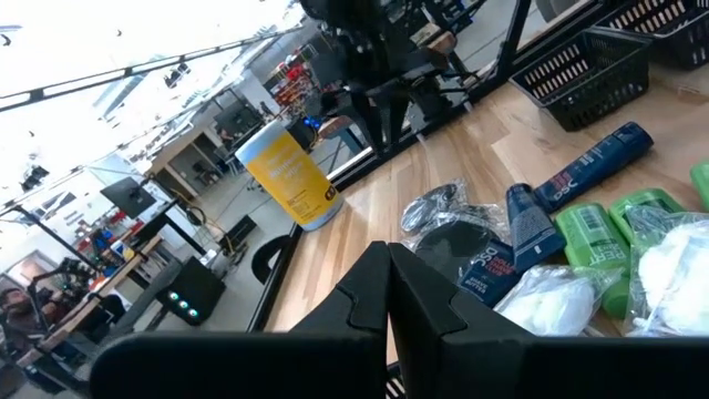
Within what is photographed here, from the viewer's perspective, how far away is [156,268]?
367.8 cm

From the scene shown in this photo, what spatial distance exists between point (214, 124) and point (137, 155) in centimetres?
109.7

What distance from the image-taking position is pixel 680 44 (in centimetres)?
35.1

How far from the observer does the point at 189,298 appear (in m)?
3.437

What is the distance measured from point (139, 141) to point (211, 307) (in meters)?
2.729

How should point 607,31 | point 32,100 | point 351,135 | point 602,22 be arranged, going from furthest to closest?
1. point 32,100
2. point 351,135
3. point 602,22
4. point 607,31

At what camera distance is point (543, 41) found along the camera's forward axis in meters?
0.679

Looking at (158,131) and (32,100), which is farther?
(158,131)

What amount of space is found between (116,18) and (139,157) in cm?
169.8

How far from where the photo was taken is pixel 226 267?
14.162 feet

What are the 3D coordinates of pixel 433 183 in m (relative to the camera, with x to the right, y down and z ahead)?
(0.118, -0.030, 0.554)

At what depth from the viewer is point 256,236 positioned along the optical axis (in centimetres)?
444.4

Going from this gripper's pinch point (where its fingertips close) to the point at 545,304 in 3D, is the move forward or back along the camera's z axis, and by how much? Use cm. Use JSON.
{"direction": "forward", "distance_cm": 11.5}

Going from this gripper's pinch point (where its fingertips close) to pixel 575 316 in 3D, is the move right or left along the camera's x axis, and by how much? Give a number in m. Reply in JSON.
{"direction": "right", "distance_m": 0.119}

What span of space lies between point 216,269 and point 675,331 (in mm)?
4491

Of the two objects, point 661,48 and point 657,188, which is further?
point 661,48

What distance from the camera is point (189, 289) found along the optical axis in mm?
3481

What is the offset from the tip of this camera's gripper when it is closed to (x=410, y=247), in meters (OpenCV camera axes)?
(0.056, 0.037, 0.339)

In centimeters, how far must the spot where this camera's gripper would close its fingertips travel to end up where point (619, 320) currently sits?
20.1

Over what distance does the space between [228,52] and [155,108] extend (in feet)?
4.212

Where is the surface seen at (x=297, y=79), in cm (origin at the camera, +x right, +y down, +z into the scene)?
(-89.0, -184.7, 534.9)

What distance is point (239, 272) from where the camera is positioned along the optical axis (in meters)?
4.040

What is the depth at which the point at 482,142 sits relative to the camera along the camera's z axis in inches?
21.83

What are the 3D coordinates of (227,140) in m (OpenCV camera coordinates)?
(-1.927, -0.936, 5.335)

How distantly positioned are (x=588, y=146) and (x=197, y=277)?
12.510 feet

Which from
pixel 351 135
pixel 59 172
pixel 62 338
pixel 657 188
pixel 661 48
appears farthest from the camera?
pixel 59 172

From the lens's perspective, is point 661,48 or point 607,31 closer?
point 661,48
